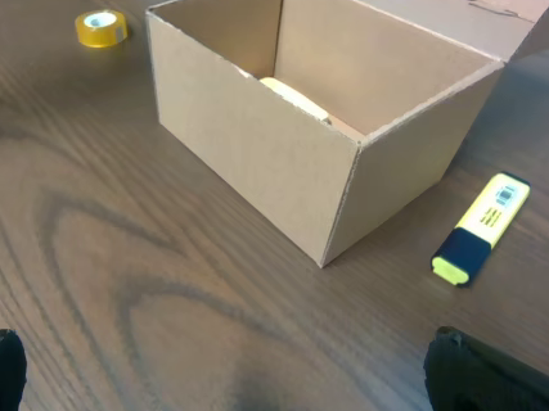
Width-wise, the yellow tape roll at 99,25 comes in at 5.5 centimeters.
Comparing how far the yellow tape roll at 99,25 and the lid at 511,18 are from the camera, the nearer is the lid.
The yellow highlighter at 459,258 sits 25.3 centimeters from the camera.
